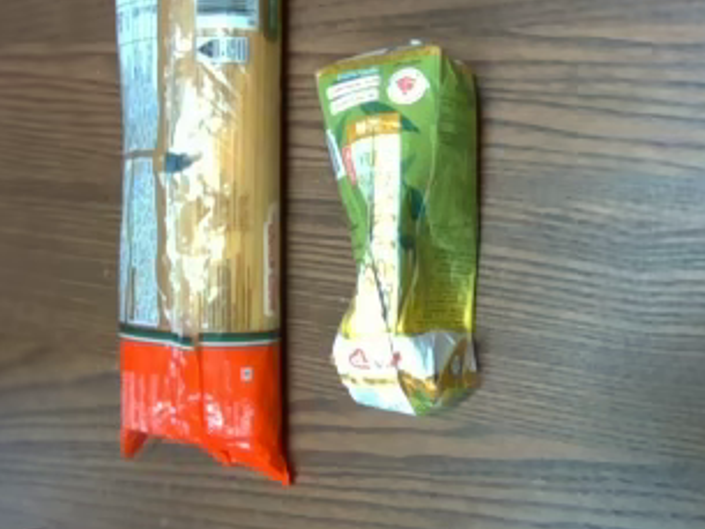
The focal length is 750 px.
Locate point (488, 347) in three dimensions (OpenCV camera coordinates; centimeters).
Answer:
(5.7, 3.5, 30.8)

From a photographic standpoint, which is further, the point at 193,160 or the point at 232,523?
the point at 232,523

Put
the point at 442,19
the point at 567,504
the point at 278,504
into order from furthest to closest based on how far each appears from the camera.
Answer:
the point at 278,504 → the point at 442,19 → the point at 567,504

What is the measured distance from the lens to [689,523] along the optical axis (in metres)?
0.270

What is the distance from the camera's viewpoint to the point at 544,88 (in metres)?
0.294

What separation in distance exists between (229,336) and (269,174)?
7.3 cm

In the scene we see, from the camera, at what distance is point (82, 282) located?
0.419 meters

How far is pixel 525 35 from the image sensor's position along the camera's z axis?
0.976 feet

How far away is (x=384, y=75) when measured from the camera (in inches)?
11.08

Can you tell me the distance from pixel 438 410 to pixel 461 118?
0.123 meters

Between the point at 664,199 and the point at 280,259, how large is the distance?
0.173 m

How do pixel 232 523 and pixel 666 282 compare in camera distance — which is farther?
pixel 232 523

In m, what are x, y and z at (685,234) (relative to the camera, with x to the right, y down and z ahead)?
(0.124, -0.011, 0.269)

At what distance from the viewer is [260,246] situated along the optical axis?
0.337m

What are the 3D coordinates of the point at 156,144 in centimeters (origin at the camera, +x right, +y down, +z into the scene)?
(-8.4, -5.2, 33.5)

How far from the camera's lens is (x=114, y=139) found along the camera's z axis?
1.326 ft

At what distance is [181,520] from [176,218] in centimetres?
16.4

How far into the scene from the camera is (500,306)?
1.001 feet

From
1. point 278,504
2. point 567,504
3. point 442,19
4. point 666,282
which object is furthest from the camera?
point 278,504

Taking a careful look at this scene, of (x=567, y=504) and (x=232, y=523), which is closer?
(x=567, y=504)

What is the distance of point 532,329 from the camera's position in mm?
299

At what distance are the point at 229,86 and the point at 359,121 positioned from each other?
7.4 centimetres

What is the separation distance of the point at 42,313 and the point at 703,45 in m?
0.361
